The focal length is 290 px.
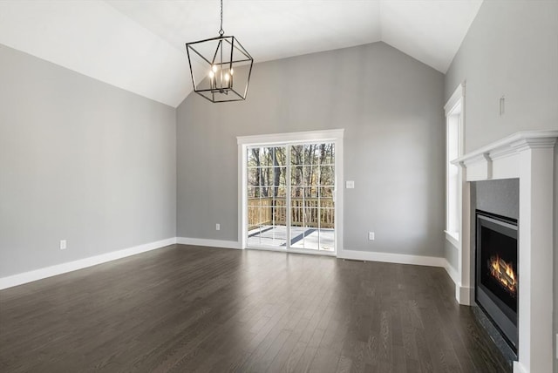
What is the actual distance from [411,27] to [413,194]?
2.41 metres

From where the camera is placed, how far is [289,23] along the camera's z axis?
14.3 feet

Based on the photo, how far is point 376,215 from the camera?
4891 mm

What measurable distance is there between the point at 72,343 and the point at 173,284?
4.68ft

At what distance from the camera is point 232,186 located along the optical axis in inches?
233

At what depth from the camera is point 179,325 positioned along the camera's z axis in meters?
2.62

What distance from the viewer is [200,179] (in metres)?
6.18

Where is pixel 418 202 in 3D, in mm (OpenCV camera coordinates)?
(2205, 256, 4645)

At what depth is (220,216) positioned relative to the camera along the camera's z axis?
6.01m

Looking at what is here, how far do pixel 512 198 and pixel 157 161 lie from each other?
18.7 feet

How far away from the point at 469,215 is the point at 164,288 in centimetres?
357

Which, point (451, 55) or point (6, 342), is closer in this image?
point (6, 342)

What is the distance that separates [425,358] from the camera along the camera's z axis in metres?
2.12

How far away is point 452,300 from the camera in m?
3.19

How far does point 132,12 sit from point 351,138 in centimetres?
377

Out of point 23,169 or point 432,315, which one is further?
point 23,169

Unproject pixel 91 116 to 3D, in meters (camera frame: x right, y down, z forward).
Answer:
(-2.98, -1.11, 4.65)

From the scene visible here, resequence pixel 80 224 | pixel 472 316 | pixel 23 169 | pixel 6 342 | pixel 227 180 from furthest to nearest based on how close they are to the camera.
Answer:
1. pixel 227 180
2. pixel 80 224
3. pixel 23 169
4. pixel 472 316
5. pixel 6 342

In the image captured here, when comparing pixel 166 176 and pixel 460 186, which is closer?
pixel 460 186

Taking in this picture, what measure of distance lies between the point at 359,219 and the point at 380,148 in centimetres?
123

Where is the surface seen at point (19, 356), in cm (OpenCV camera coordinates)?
(-190, 125, 215)

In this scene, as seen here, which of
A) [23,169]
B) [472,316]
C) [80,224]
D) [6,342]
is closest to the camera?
[6,342]

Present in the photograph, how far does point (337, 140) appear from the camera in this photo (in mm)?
5125
